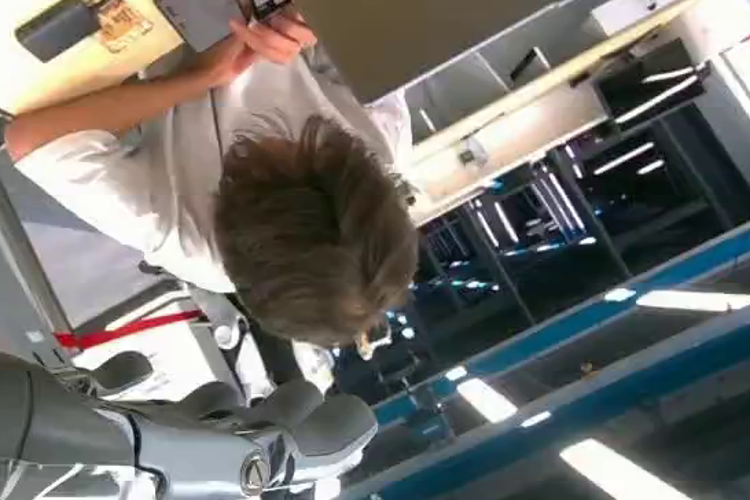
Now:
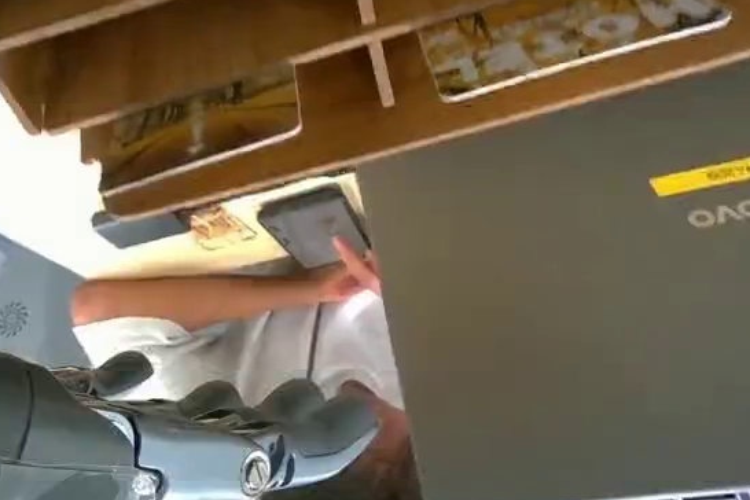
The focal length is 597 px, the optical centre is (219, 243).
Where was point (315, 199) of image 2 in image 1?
out of view
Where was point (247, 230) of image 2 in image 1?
[145, 21]
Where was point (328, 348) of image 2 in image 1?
[234, 120]
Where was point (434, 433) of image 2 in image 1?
[350, 62]
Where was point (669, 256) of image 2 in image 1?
out of view
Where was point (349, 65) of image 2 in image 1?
out of view
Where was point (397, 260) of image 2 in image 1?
out of view
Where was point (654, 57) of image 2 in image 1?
out of view
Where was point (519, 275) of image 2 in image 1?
out of view
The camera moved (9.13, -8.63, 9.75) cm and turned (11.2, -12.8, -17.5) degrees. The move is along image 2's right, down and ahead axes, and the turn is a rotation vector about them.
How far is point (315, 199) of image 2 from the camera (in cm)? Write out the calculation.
In image 1: out of view, so can't triangulate
Depth by eye ≈ 49.1 cm
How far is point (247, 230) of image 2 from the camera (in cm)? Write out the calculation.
In image 1: (145, 21)
Lens distortion: small
Corrected for the turn = (145, 21) rotated by (-11.2, 12.8, 17.5) degrees = (328, 152)
Shift in x = 328 - 247 = 81 px
Pixels from centre = 328 - 219 = 109 px
Depth = (focal length · move right - pixels from centre · move ahead) / shift = (597 · 9.13 - 109 · 9.75) / 81 = (5450.61 - 1062.75) / 81 = 4387.86 / 81 = 54.2 cm
